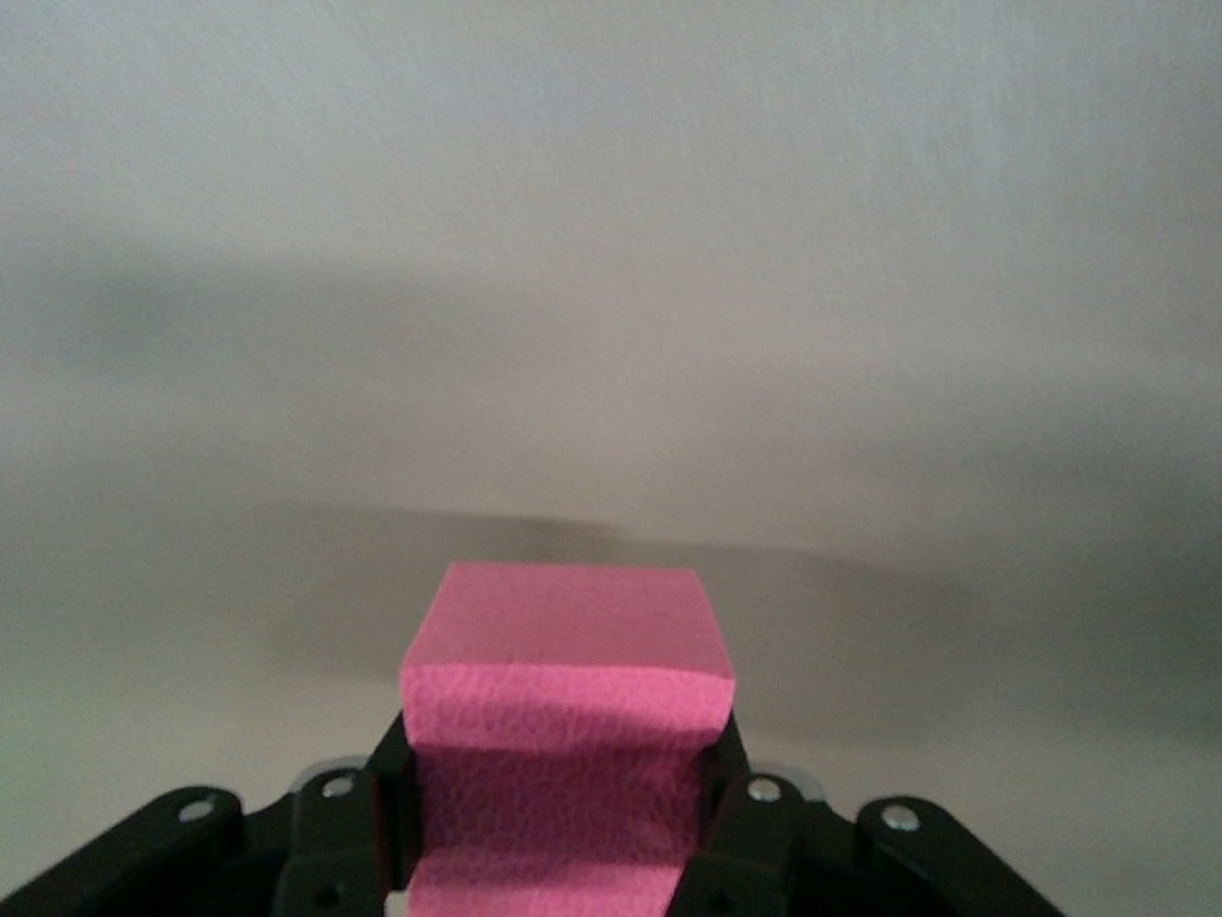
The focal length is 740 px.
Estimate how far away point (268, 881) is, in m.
0.10
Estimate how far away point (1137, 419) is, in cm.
20.9
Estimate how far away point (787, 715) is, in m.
0.25
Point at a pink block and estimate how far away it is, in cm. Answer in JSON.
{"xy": [569, 688], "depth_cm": 13.0}
